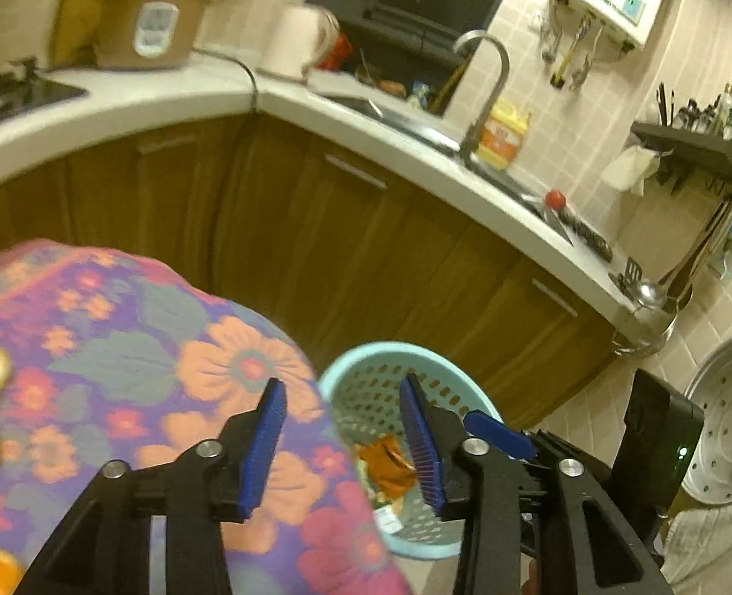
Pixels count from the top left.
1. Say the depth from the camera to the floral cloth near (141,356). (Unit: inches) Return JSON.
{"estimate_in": 8.3}
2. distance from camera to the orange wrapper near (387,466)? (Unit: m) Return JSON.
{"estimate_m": 0.413}
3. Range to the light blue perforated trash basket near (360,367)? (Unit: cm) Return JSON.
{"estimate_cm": 39.8}
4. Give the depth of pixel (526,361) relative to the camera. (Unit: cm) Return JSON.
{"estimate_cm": 73.4}
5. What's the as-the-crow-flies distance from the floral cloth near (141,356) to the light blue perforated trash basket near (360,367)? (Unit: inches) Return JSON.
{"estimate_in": 10.0}
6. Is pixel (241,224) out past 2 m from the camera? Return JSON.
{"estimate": false}
